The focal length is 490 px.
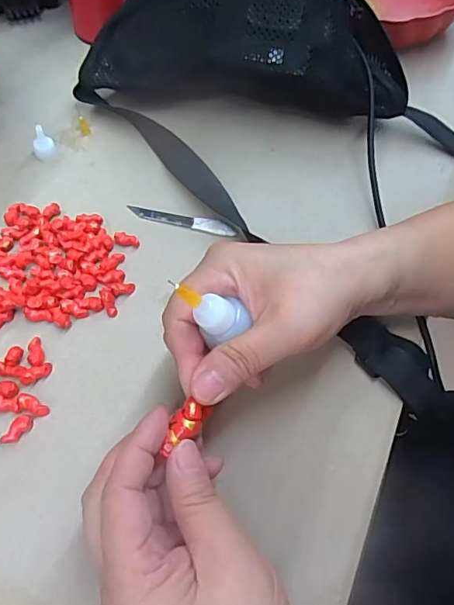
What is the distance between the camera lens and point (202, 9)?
1.182 feet

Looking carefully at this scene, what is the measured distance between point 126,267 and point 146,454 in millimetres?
154

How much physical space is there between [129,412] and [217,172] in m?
0.195

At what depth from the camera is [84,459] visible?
262 mm

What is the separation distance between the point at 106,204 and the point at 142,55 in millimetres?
125

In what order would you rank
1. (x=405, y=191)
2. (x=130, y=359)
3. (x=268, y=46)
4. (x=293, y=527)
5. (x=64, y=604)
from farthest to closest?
(x=405, y=191) > (x=268, y=46) > (x=130, y=359) > (x=293, y=527) > (x=64, y=604)

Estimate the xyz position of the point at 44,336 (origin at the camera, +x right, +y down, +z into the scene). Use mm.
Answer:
(-113, 20, 299)

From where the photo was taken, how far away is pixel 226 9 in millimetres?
356

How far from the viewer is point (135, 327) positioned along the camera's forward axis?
1.018 feet

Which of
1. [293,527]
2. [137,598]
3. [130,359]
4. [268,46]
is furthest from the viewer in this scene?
[268,46]

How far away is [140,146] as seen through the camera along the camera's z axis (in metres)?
0.395

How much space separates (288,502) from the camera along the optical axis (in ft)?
0.880

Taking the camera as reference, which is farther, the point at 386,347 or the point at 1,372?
the point at 386,347

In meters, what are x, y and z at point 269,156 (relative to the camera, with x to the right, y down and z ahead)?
(0.035, -0.123, 0.402)

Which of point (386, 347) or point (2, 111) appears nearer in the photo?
point (386, 347)

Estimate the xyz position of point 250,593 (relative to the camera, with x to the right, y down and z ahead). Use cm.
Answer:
(0.8, 10.9, 19.1)

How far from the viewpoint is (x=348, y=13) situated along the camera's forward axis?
1.211 ft

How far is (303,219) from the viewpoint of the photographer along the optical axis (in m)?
0.368

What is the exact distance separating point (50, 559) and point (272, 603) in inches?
4.35

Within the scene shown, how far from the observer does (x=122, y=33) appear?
1.219 feet

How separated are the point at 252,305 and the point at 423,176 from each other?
0.856 ft

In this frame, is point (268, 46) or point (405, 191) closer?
point (268, 46)

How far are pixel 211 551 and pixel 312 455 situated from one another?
0.102 meters
